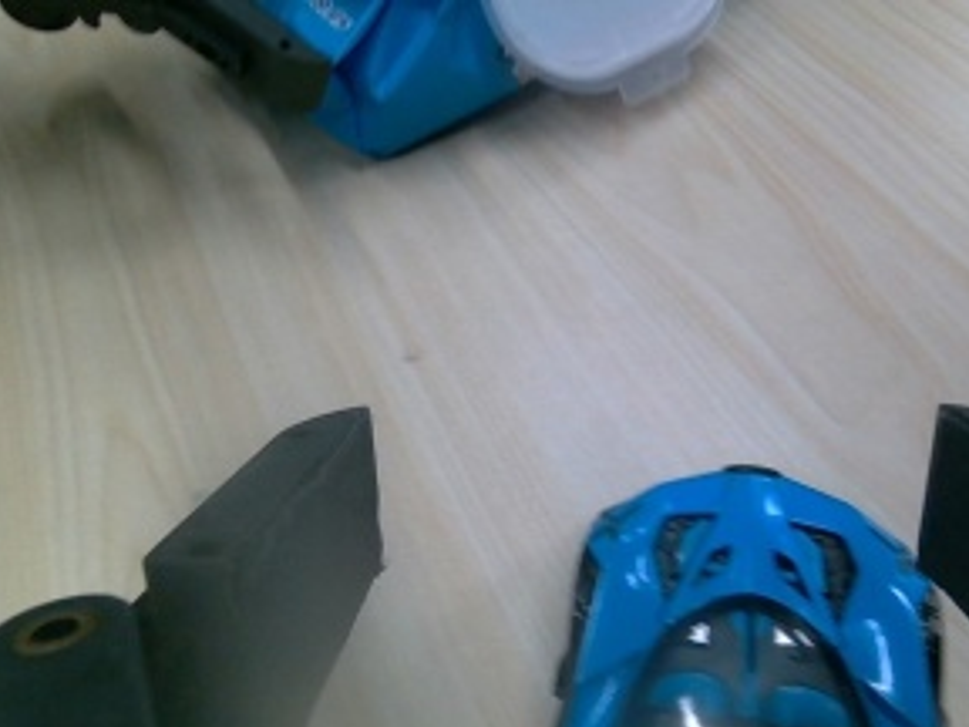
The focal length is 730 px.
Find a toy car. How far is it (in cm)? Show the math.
Position in the image: (751, 674)
Edges: (570, 637), (940, 637)
Span in pixels = 940 - 570 = 370 px
True span ≈ 6.4 cm
Depth = focal length * true span / span in pixels = 730 * 6.4 / 370 = 12.6 cm
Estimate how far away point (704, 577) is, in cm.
13.2
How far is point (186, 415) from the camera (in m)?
0.195
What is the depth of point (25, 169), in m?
0.260
